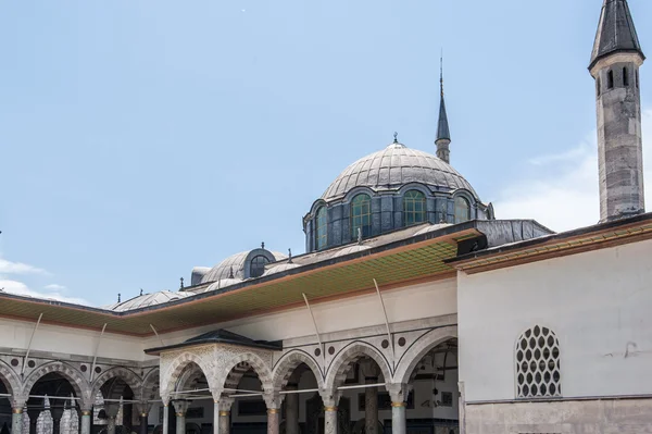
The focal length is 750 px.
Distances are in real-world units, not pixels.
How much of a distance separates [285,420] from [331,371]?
166 inches

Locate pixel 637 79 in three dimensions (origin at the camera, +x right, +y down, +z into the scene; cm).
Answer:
(434, -191, 1048)

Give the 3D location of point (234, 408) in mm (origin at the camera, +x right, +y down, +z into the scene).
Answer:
(-2341, 4876, 19188)

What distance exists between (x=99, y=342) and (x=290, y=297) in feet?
17.1

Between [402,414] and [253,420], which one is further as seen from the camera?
[253,420]

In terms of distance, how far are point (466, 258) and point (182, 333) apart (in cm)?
840

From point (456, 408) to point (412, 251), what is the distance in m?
7.05

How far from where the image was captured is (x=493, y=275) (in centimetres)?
973

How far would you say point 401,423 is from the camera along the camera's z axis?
39.4 feet

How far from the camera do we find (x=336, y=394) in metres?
13.3

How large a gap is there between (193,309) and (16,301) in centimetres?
324

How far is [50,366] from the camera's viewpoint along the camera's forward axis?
15.5m

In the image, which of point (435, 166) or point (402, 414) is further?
point (435, 166)

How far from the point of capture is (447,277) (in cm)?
1161

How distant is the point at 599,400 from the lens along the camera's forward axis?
8.28 metres

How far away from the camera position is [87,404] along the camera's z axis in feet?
52.4

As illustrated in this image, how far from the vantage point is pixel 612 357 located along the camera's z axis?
27.0ft

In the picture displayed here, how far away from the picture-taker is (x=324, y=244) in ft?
59.7

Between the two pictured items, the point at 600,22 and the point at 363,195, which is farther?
the point at 363,195

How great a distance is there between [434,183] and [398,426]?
711 cm

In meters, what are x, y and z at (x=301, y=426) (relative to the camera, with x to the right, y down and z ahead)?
(-0.59, 5.04, 18.08)

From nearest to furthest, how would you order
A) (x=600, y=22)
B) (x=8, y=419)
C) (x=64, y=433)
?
(x=600, y=22), (x=8, y=419), (x=64, y=433)

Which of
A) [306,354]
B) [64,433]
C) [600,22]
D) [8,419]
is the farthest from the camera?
[64,433]
